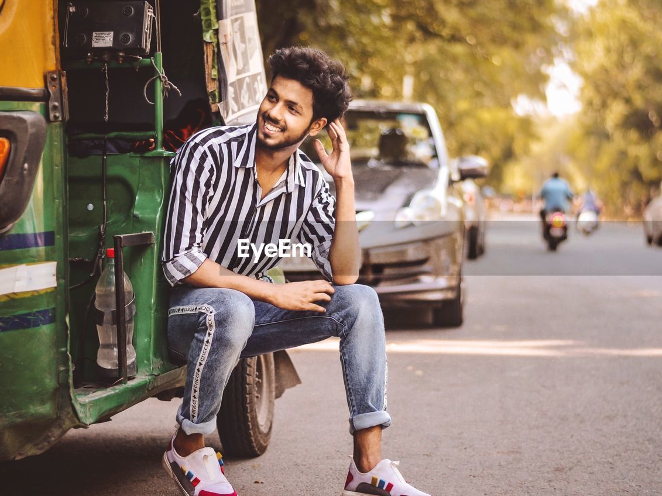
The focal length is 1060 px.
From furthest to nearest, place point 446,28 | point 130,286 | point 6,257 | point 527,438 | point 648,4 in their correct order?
point 648,4
point 446,28
point 527,438
point 130,286
point 6,257

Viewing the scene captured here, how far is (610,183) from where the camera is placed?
52801 mm

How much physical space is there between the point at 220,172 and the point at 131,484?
1.26 meters

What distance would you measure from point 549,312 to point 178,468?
7.20 m

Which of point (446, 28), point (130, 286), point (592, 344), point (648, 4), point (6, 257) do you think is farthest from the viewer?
point (648, 4)

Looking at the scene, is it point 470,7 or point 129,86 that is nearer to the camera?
point 129,86

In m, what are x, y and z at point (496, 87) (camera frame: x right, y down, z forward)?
(4.81, -4.67, 30.79)

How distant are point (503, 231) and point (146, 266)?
31.4 metres

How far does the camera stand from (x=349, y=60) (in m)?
14.8

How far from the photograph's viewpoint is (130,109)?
3.81m

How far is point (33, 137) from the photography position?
2846 mm

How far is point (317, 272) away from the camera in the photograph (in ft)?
26.6

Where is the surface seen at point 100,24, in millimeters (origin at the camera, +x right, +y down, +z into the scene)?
(-762, -741, 3512)

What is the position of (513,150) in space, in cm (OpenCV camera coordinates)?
(894, -479, 5209)

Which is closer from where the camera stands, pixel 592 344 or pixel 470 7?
pixel 592 344

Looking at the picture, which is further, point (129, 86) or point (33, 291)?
point (129, 86)

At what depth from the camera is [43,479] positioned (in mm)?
4083

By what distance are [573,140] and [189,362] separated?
5717cm

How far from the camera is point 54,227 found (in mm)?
2946

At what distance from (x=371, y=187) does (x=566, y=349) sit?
6.66 feet

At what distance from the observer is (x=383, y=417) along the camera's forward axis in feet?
11.5

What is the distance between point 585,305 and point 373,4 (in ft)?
20.3

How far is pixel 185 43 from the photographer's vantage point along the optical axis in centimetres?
449
